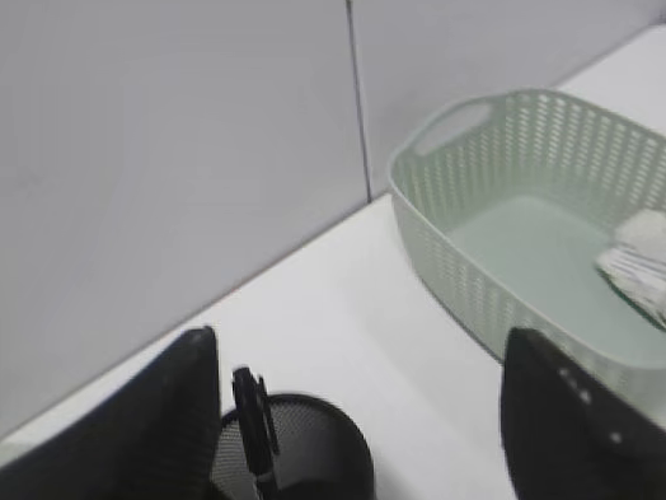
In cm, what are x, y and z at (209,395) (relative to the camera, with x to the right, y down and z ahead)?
(-2.2, 2.6, 11.5)

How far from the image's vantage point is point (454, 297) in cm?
38.5

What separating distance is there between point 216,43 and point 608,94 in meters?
0.391

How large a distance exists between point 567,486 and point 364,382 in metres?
0.308

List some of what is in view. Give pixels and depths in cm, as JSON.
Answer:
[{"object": "waste paper", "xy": [662, 274], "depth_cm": 39.0}]

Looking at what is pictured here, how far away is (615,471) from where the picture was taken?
0.246 ft

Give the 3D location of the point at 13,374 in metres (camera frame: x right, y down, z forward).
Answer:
(-0.190, 0.074, 0.385)

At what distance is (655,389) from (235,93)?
276mm

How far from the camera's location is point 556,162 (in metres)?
0.456

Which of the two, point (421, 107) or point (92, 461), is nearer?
point (92, 461)

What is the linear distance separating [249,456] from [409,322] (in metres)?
0.170

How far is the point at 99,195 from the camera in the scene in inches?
13.93

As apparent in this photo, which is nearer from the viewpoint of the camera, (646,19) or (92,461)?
(92,461)

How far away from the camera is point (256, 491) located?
0.283 metres

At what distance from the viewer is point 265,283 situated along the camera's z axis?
0.457 metres

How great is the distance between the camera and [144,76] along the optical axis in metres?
0.330

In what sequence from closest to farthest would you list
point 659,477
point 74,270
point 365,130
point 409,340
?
point 659,477
point 74,270
point 409,340
point 365,130

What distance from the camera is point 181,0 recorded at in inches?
12.55
